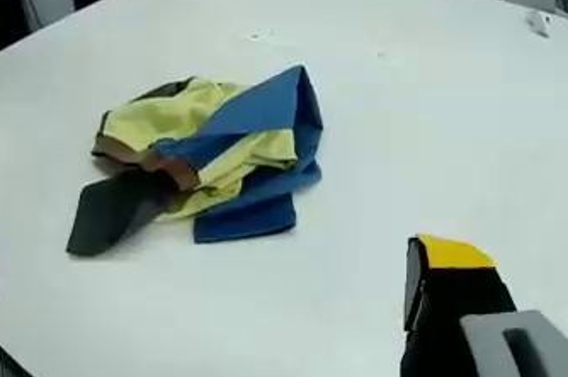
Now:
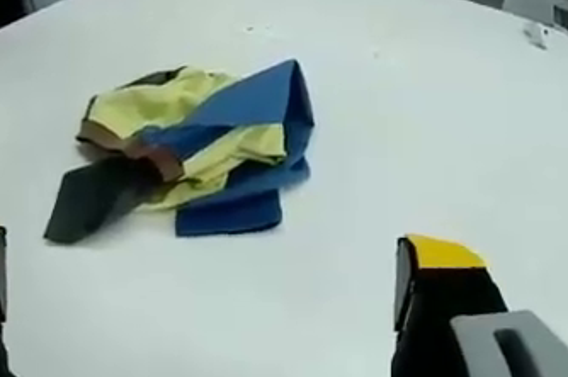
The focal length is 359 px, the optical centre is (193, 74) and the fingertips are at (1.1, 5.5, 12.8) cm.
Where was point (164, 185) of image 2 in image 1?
[181, 195]
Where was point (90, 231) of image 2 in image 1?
[111, 244]
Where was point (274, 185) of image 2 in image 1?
[287, 189]
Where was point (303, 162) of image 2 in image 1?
[314, 165]
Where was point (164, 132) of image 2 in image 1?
[179, 144]
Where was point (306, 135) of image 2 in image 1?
[316, 138]
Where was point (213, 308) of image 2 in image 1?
[233, 311]
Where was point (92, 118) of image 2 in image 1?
[107, 133]
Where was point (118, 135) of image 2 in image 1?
[133, 148]
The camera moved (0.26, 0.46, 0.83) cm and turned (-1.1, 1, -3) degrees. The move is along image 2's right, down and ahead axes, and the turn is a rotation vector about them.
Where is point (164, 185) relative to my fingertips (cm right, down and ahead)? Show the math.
In image 1: (181, 195)
Lens distortion: small
Without the rotation = (181, 195) rotated by (1.1, -1, 3) degrees = (169, 187)
Parallax in x = 169 - 164 = 5 px, too small to triangulate
Depth: about 29.7 cm
Right of the camera: about -2.6 cm
Down from the camera: about 9.6 cm
From the fingertips = (right, down, depth) - fingertips = (-2.6, 9.6, 29.7) - (1.1, 5.5, 12.8) = (-3.7, 4.1, 16.9) cm
Would the fingertips close on that exact spot? no
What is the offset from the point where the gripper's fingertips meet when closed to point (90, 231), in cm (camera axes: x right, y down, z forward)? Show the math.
In image 1: (111, 244)
Lens distortion: too large to triangulate
Depth: about 26.0 cm
Right of the camera: about -8.3 cm
Down from the camera: about 12.7 cm
From the fingertips = (right, down, depth) - fingertips = (-8.3, 12.7, 26.0) - (1.1, 5.5, 12.8) = (-9.4, 7.2, 13.2) cm
Would the fingertips close on that exact spot? no
